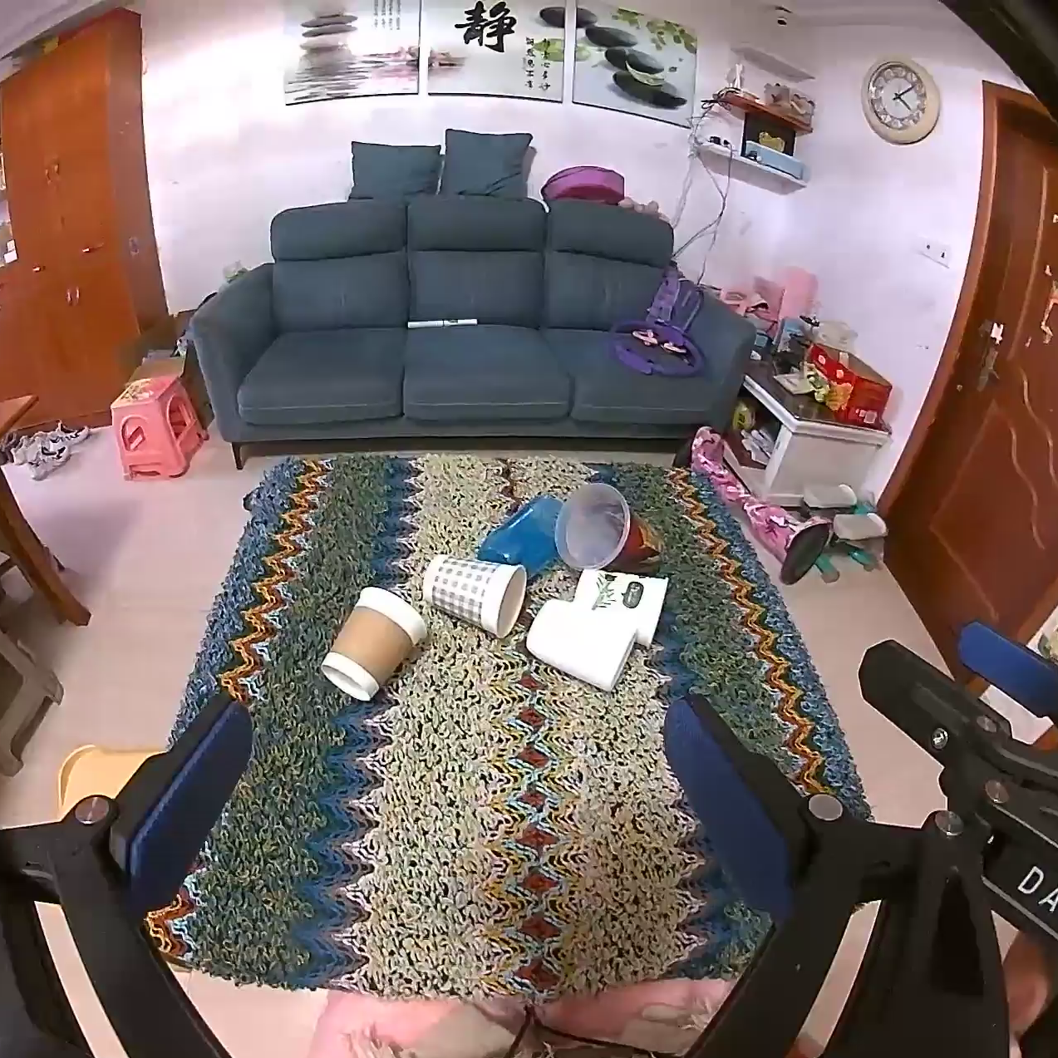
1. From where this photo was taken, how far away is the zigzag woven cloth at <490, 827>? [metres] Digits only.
0.369
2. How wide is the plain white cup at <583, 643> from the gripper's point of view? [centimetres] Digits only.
6.2
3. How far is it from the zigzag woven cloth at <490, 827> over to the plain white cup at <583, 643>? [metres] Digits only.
0.180
